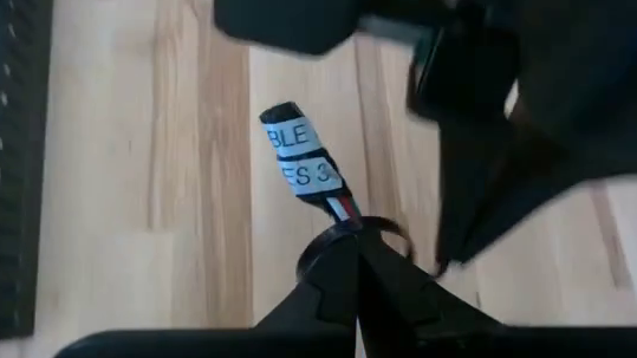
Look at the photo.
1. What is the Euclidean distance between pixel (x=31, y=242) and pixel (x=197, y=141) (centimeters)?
10.4cm
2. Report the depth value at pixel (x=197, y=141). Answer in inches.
9.2in
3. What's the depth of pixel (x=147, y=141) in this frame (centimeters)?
23.1cm
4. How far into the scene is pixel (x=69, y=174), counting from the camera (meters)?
0.223m
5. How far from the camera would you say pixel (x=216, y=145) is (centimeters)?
23.2cm
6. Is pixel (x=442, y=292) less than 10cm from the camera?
yep
